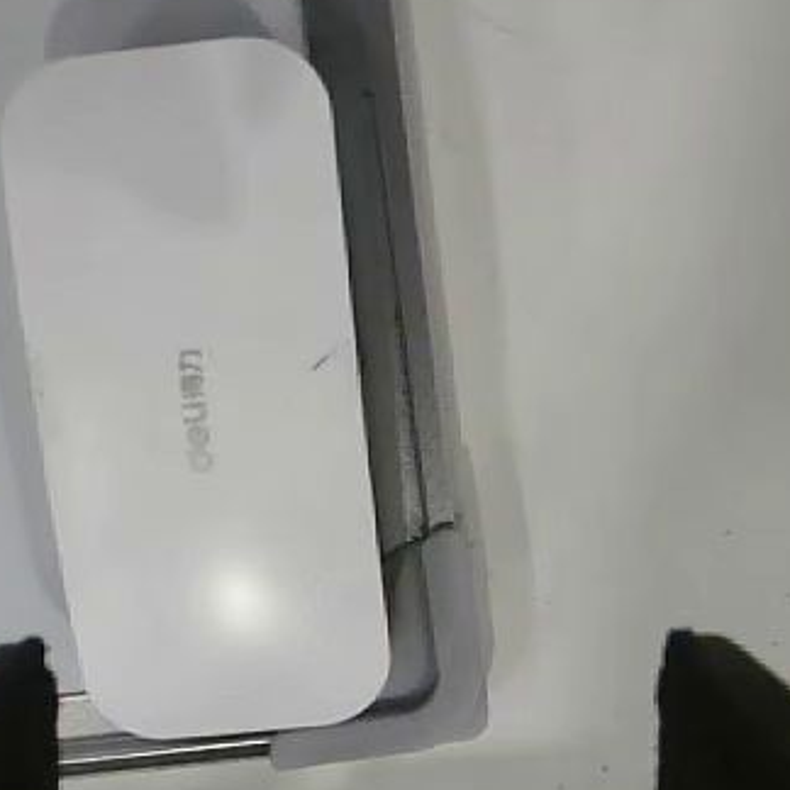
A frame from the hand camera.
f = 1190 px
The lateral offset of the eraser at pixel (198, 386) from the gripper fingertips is twenty-six millimetres left.
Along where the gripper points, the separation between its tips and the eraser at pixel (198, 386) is one hundred ten millimetres.
